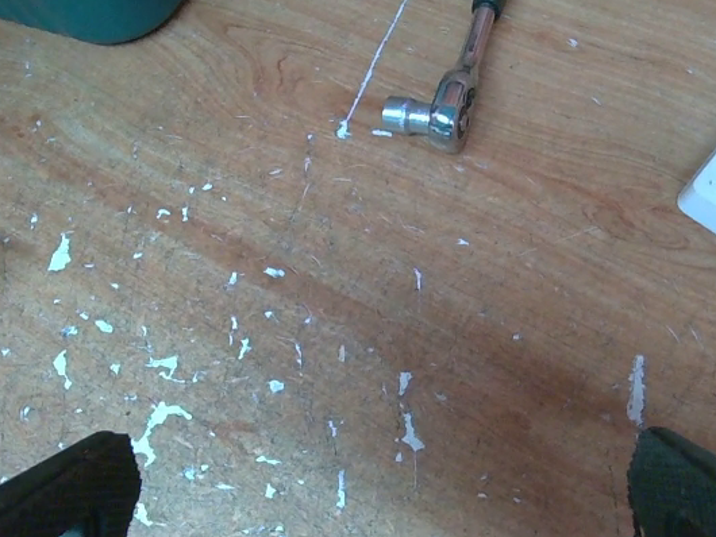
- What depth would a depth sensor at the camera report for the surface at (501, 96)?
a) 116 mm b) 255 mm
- b)
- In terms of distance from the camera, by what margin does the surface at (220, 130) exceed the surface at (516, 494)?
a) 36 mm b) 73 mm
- b)
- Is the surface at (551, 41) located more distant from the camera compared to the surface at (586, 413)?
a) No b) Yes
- b)
